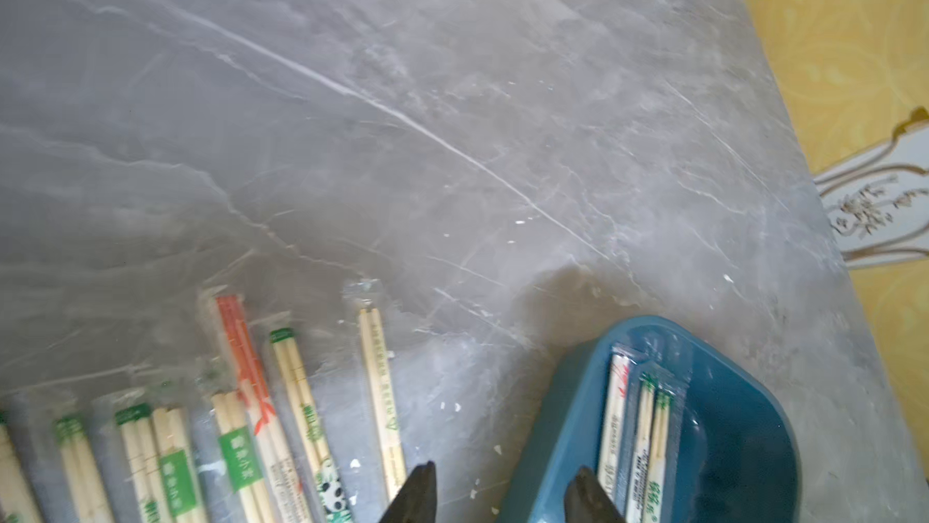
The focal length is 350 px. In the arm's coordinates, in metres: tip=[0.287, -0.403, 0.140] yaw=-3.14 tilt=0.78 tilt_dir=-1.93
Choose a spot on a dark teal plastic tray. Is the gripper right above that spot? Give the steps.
Dark teal plastic tray: at (736, 493)
Where the gripper would land: (424, 431)
Offset right in the image ~ 0.208 m
Offset up in the image ~ -0.042 m
Image right, in the arm's axes = (cos(yaw), sin(yaw)) = (cos(-3.14), sin(-3.14)) = (-1.000, -0.002)
Image up, in the arm's axes = (-sin(yaw), cos(yaw)) = (0.002, -1.000)
Move = offset right * image right + offset up * image up = 0.208 * (-1.000, -0.002) + (-0.042) * (0.002, -1.000) = (-0.208, 0.042) m
Target = tip + move = (0.287, -0.403) + (-0.208, 0.042) = (0.079, -0.361) m
Length of the move = sqrt((-0.208)**2 + 0.042**2) = 0.212 m
Lined up (within 0.02 m)? 0.212 >= 0.02, so no
